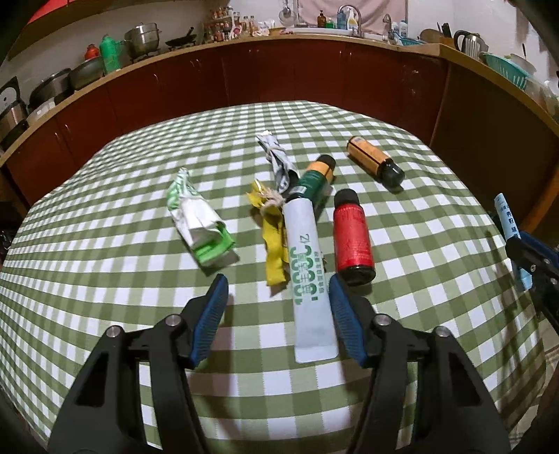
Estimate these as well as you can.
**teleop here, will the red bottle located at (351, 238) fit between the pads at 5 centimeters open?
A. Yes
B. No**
A.

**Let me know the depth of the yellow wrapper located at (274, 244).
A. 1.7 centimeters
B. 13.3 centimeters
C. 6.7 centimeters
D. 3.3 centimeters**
B.

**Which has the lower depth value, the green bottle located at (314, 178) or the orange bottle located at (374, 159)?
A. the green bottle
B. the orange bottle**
A.

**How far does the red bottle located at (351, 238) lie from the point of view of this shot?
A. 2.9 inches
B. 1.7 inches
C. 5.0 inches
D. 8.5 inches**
C.

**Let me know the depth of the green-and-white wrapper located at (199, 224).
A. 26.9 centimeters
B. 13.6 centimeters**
B.

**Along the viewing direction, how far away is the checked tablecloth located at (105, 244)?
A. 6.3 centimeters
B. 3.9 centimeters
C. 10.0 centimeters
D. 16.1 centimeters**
D.

